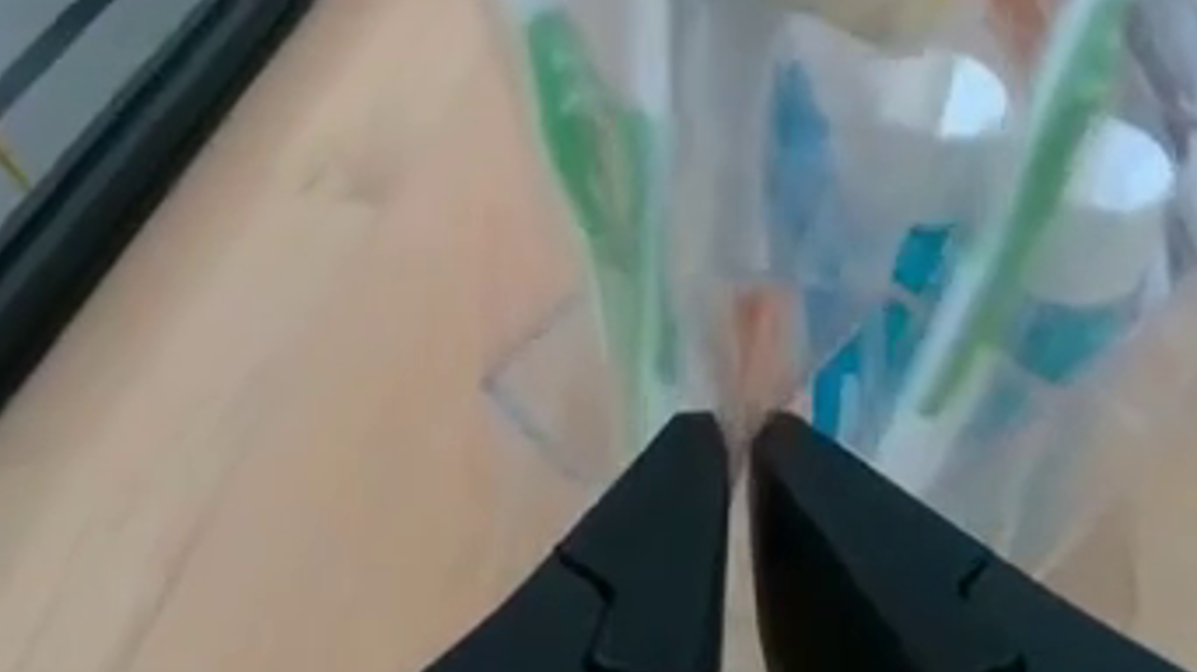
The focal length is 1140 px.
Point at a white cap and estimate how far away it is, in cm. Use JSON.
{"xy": [1100, 253], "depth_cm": 15.9}
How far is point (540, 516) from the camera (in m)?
0.238
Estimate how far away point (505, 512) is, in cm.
23.9
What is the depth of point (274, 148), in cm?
32.4
